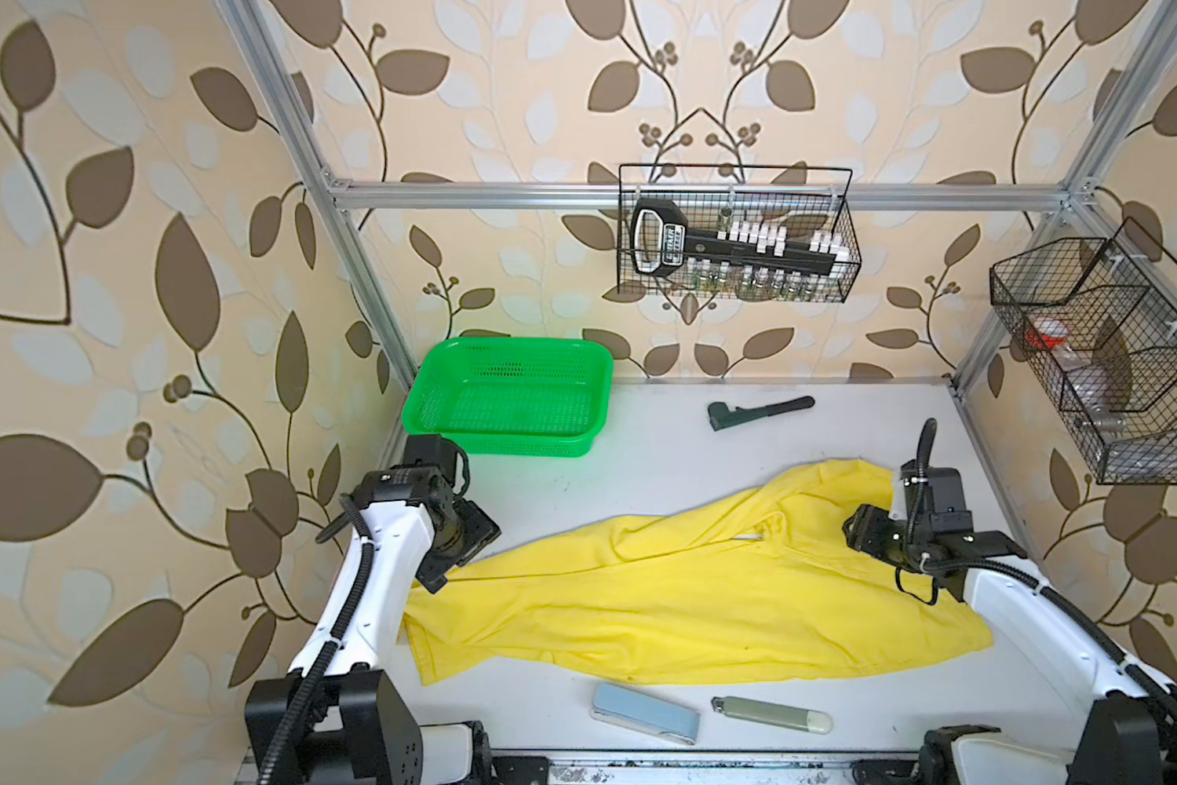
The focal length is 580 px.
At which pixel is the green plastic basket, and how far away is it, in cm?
(480, 396), 120.5 cm
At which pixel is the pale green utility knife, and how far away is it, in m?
(781, 716), 0.811 m
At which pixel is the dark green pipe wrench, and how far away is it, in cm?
(720, 416), 115.6 cm
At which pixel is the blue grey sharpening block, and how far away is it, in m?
(615, 702), 0.787 m
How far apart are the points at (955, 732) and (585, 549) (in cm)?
56.7
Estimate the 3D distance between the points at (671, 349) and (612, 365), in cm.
13.9
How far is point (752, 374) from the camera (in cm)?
126.4
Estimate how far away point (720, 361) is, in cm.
122.9
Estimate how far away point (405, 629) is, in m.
0.893
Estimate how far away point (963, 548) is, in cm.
61.3
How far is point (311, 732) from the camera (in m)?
0.457
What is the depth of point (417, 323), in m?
1.160
